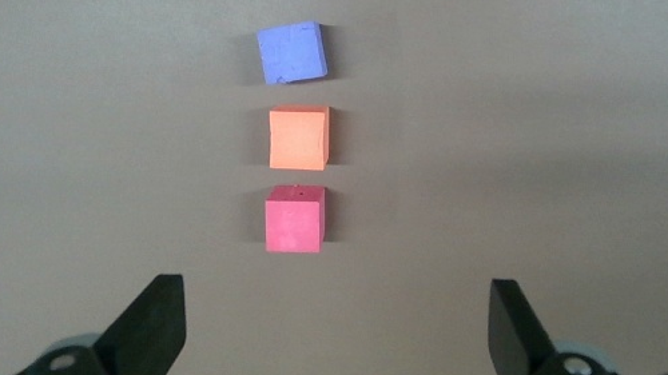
**Question:** From this photo, how wide is the pinkish-red cube at <293, 206>?
1. 0.043 m 2. 0.064 m
**Answer:** 2.

**Question:** How wide do my fingers need to spread to hold the orange block at <299, 126>?
1. 0.063 m 2. 0.128 m
**Answer:** 1.

**Question:** Give me the direct distance from the pinkish-red cube at <293, 206> to the purple-blue cube at <290, 47>.
1. 0.173 m 2. 0.121 m
**Answer:** 1.

**Question:** Before the grasp: does the purple-blue cube at <290, 47> fit within a 0.1 m grip aperture?
1. No 2. Yes
**Answer:** 2.

